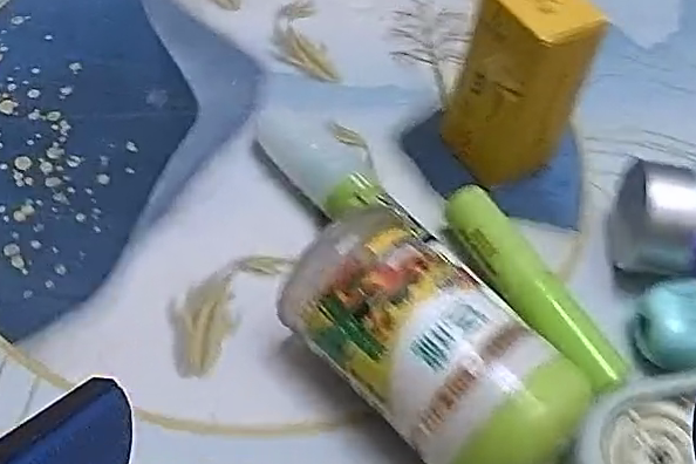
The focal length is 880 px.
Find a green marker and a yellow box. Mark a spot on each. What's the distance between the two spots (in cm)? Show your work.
Green marker: pixel (491, 238), depth ≈ 28.5 cm
Yellow box: pixel (537, 38), depth ≈ 27.0 cm
Difference across the image ≈ 6.5 cm
Depth difference = 28.5 - 27.0 = 1.5 cm
Total distance = sqrt(difference across the image^2 + depth difference^2) = sqrt(6.5^2 + 1.5^2) = 6.7 cm
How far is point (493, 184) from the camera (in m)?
0.321
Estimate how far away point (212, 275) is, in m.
0.272
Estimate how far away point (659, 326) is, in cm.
26.9
